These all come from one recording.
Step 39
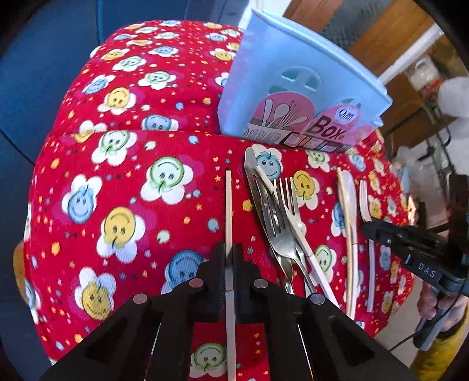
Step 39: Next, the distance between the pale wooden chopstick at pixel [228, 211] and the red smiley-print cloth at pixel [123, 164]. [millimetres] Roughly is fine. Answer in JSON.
{"answer_mm": 90}
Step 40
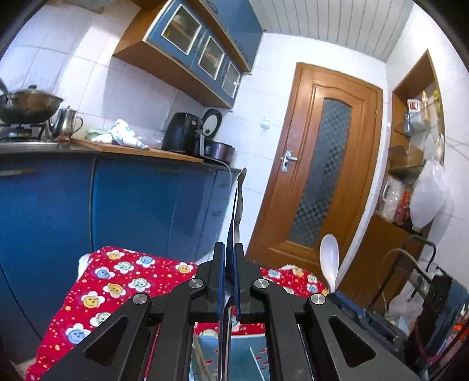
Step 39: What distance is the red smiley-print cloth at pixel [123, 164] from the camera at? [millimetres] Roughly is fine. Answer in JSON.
{"answer_mm": 122}
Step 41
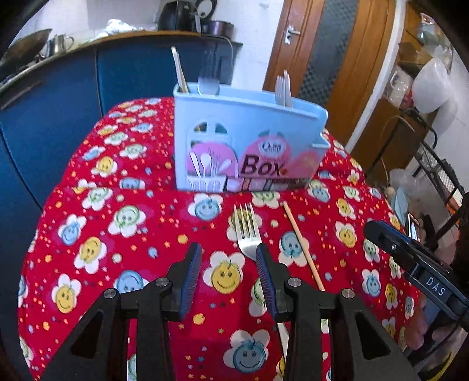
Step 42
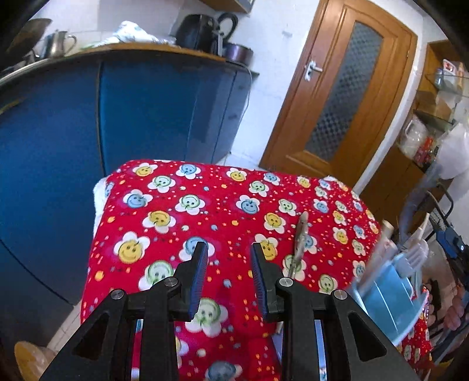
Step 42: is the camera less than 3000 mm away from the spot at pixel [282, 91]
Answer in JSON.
{"answer": true}
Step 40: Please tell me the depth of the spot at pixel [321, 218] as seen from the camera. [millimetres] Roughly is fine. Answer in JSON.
{"answer_mm": 1352}
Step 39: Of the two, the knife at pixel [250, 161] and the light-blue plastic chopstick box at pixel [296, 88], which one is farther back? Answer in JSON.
{"answer": "knife"}
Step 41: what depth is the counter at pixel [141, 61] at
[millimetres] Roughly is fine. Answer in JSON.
{"answer_mm": 503}
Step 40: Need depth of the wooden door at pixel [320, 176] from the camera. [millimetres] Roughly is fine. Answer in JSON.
{"answer_mm": 1318}
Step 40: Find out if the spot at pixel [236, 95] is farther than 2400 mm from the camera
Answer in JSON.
{"answer": false}
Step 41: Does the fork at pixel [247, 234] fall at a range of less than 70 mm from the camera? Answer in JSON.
{"answer": false}
